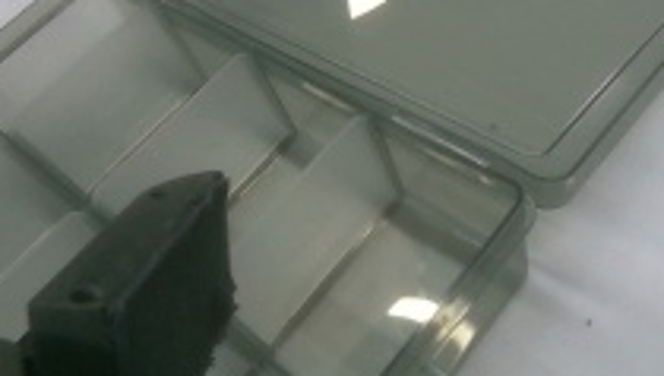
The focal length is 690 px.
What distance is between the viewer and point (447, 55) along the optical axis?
0.239m

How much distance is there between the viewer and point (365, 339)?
19.0 centimetres

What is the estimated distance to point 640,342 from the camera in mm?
168

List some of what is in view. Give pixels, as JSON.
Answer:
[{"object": "box", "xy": [124, 181]}]

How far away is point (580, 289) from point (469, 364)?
0.036 meters

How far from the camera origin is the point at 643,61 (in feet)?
0.698

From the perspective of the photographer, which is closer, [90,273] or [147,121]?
[90,273]

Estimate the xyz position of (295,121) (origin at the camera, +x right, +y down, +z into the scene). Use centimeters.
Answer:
(-1.2, -2.2, 23.2)

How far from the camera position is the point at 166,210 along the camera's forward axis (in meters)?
0.087

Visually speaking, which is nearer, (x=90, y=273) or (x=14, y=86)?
(x=90, y=273)

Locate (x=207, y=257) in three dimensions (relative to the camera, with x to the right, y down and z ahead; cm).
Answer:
(-1.5, 0.9, 8.8)

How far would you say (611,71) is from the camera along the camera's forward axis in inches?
8.44

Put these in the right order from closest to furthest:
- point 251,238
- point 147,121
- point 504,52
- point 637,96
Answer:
1. point 251,238
2. point 637,96
3. point 504,52
4. point 147,121

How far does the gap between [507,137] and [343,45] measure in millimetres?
77

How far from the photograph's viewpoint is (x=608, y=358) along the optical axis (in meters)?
0.169

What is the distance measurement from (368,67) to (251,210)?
2.64 inches

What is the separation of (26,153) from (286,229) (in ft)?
0.296

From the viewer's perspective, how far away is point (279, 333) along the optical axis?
0.642 feet
